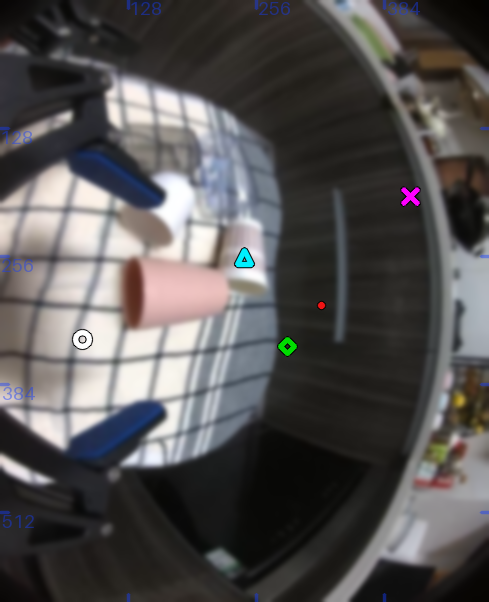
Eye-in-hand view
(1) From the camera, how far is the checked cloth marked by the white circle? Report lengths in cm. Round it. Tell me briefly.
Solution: Roughly 21 cm from the viewpoint.
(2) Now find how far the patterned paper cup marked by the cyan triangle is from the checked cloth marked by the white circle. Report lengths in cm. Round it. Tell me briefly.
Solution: 21 cm
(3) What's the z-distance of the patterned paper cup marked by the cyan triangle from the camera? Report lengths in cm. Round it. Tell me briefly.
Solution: Close to 28 cm.
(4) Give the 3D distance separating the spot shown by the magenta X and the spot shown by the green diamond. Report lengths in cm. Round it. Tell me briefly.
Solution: Estimated: 76 cm.
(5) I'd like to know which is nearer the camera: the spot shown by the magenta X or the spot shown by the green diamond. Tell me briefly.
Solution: The spot shown by the magenta X sits closer.
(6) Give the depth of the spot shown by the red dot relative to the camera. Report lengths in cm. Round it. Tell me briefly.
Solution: Approximately 83 cm.
